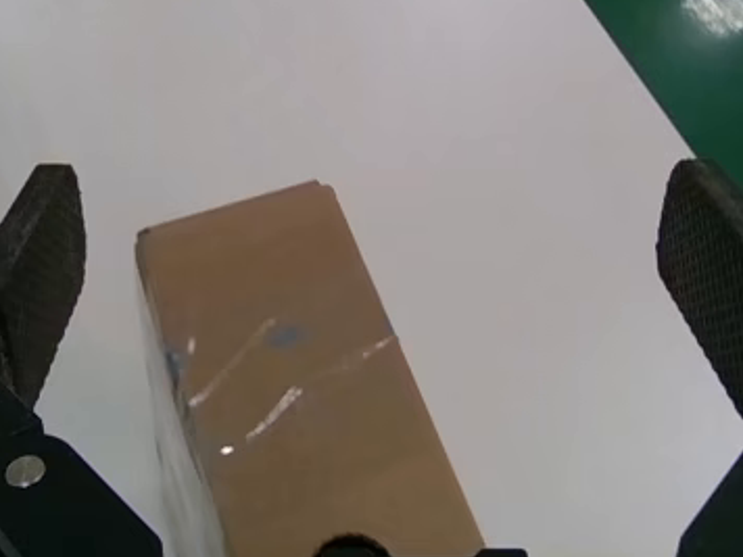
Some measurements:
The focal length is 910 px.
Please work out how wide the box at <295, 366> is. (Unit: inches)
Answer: Roughly 2.1 inches.
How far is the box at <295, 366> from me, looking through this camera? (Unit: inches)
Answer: Estimated at 7.8 inches.
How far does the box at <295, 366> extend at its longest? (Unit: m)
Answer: Approximately 0.079 meters.
